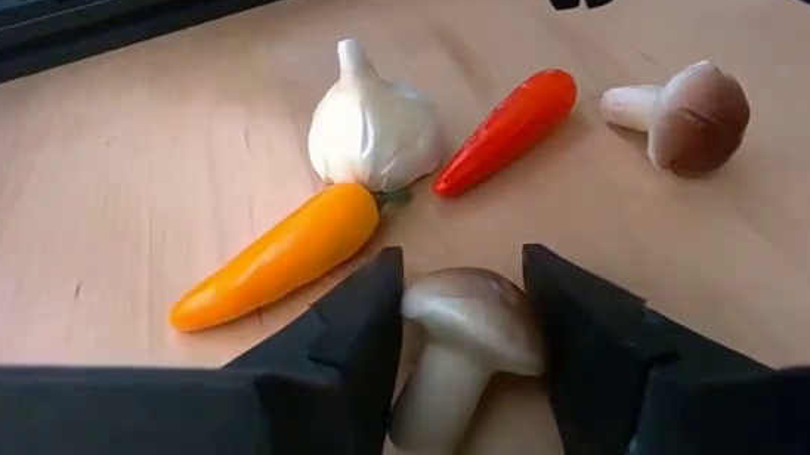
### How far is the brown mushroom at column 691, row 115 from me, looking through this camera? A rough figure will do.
4 inches.

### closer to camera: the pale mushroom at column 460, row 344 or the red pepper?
The pale mushroom.

